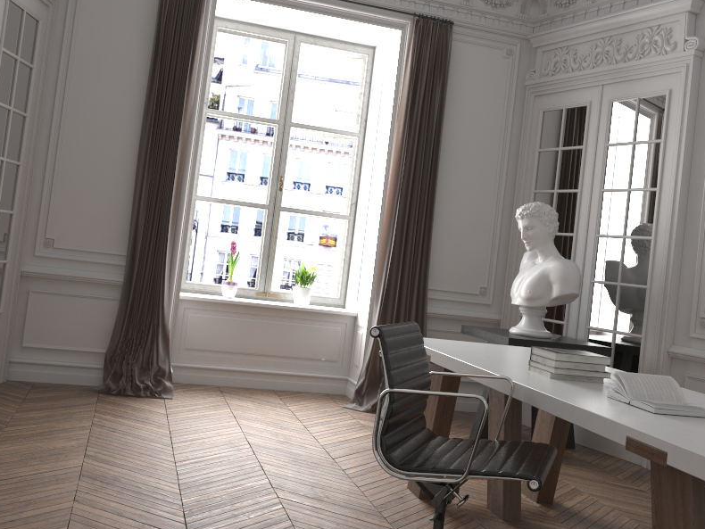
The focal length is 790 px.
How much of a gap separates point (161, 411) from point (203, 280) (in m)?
4.38

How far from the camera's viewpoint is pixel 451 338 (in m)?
6.48

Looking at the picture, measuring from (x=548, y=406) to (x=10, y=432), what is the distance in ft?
9.69

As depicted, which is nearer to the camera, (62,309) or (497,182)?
(62,309)

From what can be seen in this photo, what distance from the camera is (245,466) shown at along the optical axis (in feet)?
13.6

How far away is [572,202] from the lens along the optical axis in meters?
5.98

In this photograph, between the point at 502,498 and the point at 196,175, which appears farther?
the point at 196,175

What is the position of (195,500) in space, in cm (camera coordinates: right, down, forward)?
(-69, 103, 351)

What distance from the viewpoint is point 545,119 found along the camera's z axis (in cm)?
630

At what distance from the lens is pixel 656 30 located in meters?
5.43

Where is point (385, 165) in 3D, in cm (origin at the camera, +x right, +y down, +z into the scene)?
(26, -80, 630)

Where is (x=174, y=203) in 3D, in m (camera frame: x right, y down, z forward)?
(-1.30, -0.44, 5.73)

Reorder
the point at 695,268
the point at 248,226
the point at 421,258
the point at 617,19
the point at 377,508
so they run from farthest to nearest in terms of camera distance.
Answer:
1. the point at 248,226
2. the point at 421,258
3. the point at 617,19
4. the point at 695,268
5. the point at 377,508

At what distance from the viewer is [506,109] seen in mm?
6531

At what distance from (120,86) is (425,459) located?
4.17 m

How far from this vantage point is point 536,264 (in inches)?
213

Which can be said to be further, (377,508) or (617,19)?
(617,19)

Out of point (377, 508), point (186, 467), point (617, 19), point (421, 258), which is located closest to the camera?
point (377, 508)

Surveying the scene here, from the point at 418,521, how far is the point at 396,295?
9.00 feet

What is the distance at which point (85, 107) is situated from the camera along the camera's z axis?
5.66m

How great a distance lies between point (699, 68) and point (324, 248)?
5379 millimetres

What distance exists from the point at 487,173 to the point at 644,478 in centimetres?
270

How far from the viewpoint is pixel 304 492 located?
380cm
